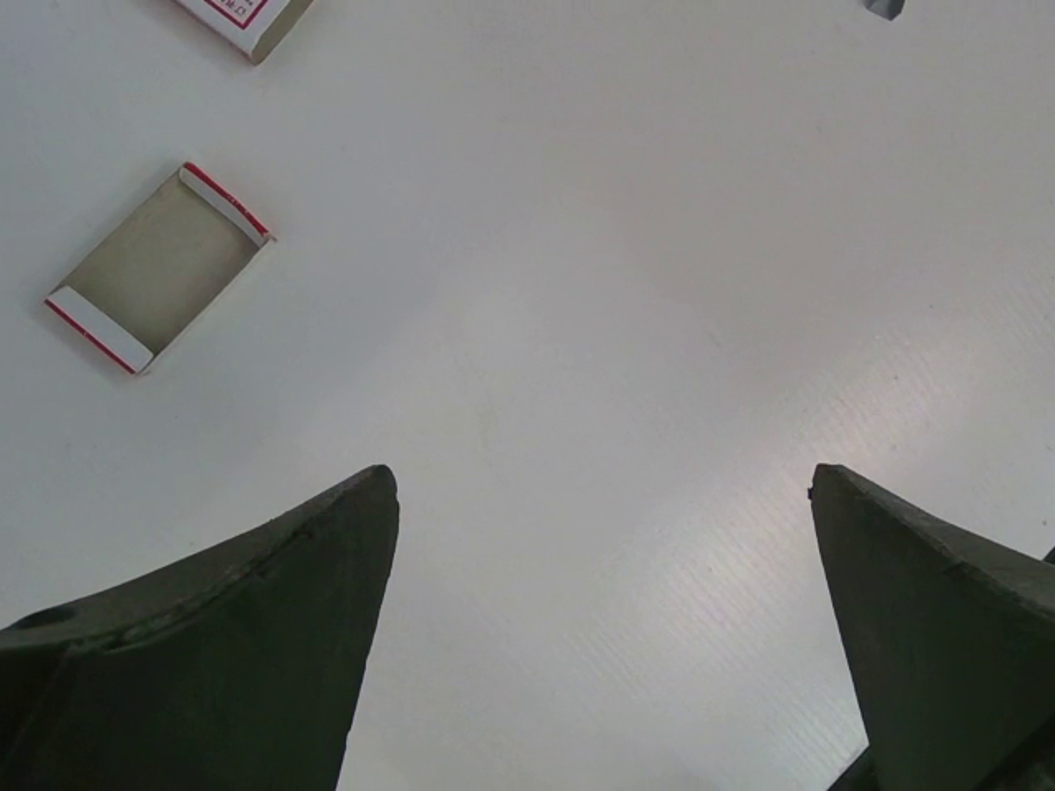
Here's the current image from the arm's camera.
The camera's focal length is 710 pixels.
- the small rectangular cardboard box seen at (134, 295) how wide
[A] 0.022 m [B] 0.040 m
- [B] 0.040 m
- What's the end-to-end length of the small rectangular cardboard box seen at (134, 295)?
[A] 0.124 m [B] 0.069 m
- [B] 0.069 m
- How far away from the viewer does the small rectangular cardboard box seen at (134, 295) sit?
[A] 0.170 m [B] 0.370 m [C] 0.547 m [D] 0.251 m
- [D] 0.251 m
